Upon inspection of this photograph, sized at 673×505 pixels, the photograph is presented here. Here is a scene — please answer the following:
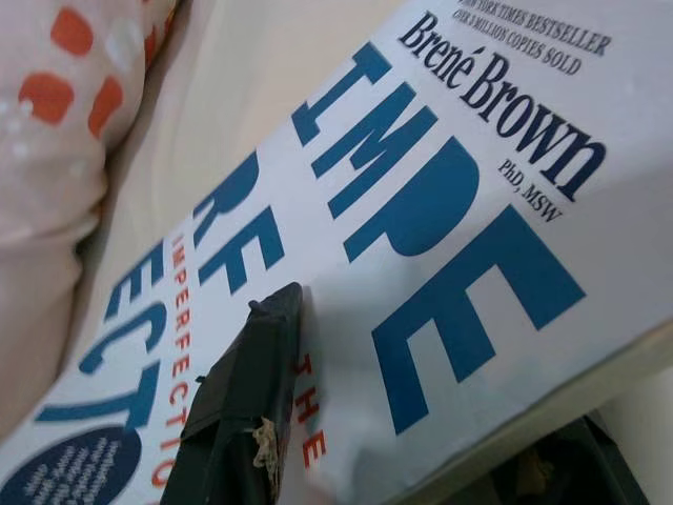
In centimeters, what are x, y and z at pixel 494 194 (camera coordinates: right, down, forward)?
(3.3, -1.1, 9.0)

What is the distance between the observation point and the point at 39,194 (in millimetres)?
241

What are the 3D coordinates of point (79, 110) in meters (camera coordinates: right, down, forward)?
(-0.154, -0.081, 0.258)

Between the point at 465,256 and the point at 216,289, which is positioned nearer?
the point at 465,256

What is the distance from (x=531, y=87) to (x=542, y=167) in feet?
0.079

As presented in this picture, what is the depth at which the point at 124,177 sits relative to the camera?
0.312m

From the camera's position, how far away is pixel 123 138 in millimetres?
329

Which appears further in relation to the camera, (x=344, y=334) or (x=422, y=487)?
(x=344, y=334)

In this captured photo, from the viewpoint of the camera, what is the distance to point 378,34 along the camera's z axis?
0.166m

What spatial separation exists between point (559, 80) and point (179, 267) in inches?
5.64

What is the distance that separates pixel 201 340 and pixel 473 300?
0.295ft

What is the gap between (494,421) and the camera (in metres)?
0.067

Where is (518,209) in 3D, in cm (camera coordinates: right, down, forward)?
(3.6, -0.7, 8.3)

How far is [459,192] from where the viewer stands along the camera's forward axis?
0.323 feet

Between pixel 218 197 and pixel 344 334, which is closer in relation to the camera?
pixel 344 334

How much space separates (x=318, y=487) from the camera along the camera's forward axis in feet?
0.278

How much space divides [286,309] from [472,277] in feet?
0.134

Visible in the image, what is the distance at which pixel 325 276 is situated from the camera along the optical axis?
0.119m

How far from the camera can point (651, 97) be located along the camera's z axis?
0.074 m

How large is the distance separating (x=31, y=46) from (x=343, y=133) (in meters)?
0.190

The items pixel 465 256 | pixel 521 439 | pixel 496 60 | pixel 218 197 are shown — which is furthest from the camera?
pixel 218 197

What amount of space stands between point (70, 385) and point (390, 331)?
5.96 inches

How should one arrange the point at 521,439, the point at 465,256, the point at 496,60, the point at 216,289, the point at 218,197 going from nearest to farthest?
the point at 521,439, the point at 465,256, the point at 496,60, the point at 216,289, the point at 218,197
